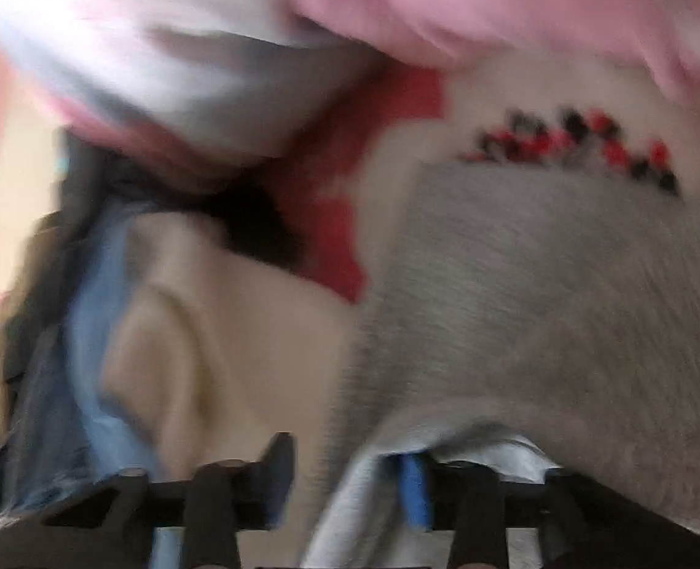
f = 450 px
Q1. Quick one: depth of point (x=594, y=146)?
A1. Approx. 0.13 m

Q2. Quick one: depth of point (x=648, y=118)?
A2. Approx. 0.11 m

Q3. Quick one: depth of point (x=224, y=519)?
A3. Approx. 0.07 m

Q4. Quick one: depth of point (x=362, y=144)?
A4. Approx. 0.21 m

Q5. Quick one: depth of point (x=666, y=175)?
A5. Approx. 0.11 m

Q6. Quick one: depth of point (x=407, y=73)?
A6. Approx. 0.20 m

